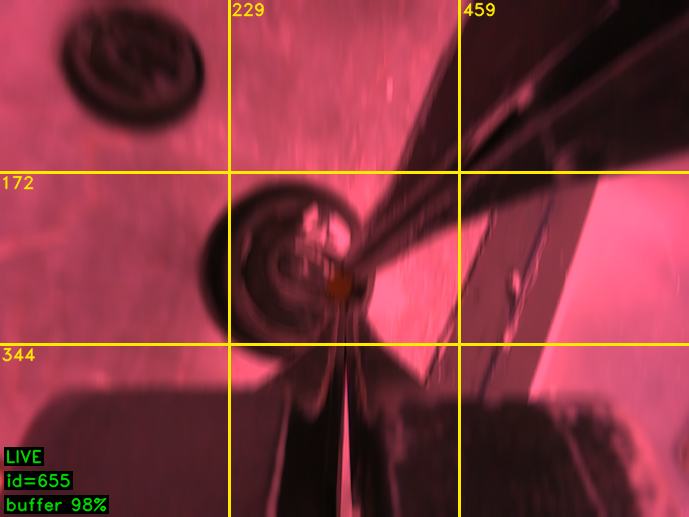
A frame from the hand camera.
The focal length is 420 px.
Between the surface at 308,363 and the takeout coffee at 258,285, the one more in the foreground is the surface at 308,363.
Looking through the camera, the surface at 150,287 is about 11 inches away.
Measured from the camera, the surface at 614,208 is 19 inches away.
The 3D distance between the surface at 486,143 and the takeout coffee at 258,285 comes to 5 inches.
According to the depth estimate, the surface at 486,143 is 3 inches from the camera.
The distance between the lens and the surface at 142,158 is 11 inches.
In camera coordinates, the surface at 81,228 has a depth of 11 inches.
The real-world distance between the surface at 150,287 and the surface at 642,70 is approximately 11 inches.
